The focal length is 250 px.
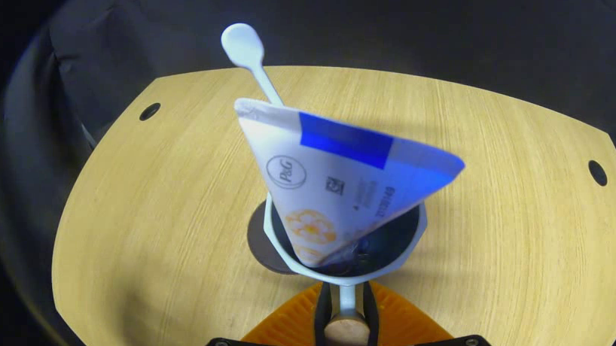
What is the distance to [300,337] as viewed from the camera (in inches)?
2.99

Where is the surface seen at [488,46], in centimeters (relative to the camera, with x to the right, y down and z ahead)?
(23.0, -20.0, 21.4)

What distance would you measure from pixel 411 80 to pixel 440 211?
243mm

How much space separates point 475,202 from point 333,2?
1.075ft

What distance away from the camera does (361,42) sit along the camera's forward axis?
302mm

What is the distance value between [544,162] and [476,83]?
17.5 cm

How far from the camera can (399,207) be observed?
0.060 m

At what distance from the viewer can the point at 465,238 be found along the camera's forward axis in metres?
0.193

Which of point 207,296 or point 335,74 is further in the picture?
point 335,74

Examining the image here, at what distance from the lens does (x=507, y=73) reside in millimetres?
239

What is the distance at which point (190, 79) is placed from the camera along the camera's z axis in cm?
45.8

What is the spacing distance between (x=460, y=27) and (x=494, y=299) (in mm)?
359

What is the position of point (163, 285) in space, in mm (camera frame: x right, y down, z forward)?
(-177, 145, 220)

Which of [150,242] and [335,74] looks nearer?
[150,242]

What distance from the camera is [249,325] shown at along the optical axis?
185 millimetres

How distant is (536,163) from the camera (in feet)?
0.704

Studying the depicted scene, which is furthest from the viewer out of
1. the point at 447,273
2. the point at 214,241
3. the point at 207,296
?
the point at 214,241

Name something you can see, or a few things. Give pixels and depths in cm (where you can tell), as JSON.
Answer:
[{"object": "wooden desktop", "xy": [160, 220], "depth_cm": 27.1}, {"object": "dark round coaster", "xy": [261, 244]}, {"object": "white toothbrush", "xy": [244, 48], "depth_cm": 9.3}, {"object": "pale cup", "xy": [348, 265]}, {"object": "white-and-blue toothpaste tube", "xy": [340, 189], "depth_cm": 6.0}]
